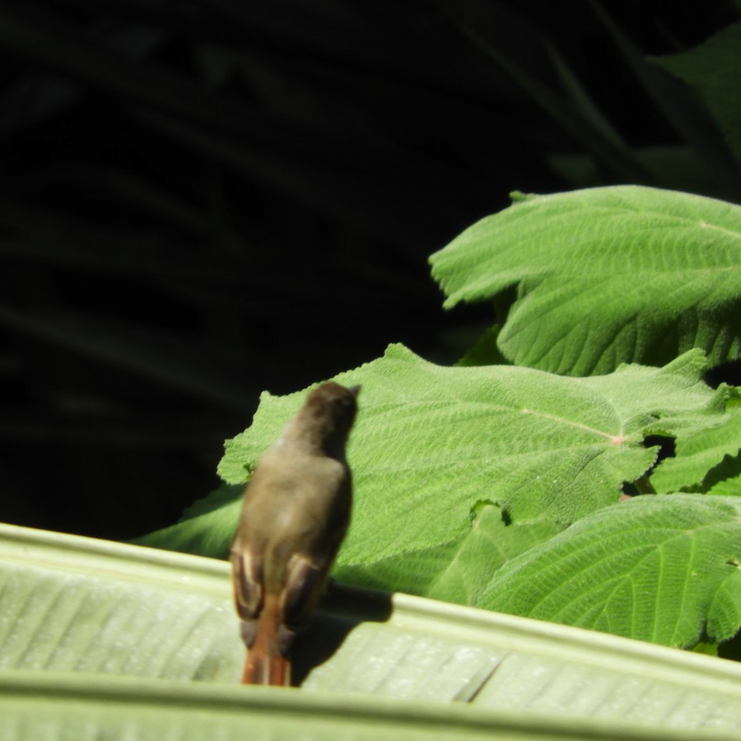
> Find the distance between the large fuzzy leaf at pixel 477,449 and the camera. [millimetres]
Approximately 850 millimeters.
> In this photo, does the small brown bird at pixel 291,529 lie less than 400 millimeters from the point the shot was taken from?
No.
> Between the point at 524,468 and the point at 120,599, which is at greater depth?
The point at 524,468.
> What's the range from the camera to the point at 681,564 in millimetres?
Approximately 758 millimeters.
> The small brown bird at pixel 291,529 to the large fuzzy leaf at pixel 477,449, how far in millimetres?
Approximately 101 millimeters.
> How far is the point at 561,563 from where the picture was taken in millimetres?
Approximately 762 millimeters.
